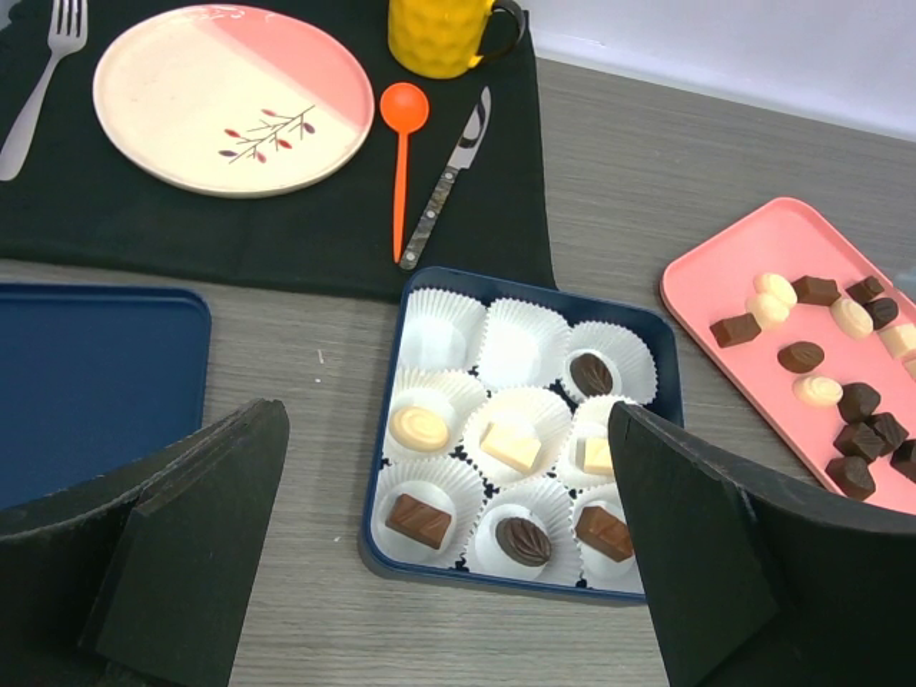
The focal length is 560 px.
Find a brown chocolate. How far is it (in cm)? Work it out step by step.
Position in the image: (733, 329)
Endpoints: (715, 335), (758, 325)
Apparent size = √((758 - 715)² + (335 - 325)²) = 44 px
Physical size ≈ 3.5 cm
Distance = focal length · physical size / apparent size = 560 · 3.5 / 44 = 44.5 cm
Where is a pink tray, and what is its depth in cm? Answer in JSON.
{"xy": [787, 239], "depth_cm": 51.9}
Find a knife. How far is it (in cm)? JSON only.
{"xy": [463, 156], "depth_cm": 47.1}
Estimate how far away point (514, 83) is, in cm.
53.1
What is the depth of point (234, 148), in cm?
42.1
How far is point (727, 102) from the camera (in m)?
0.599
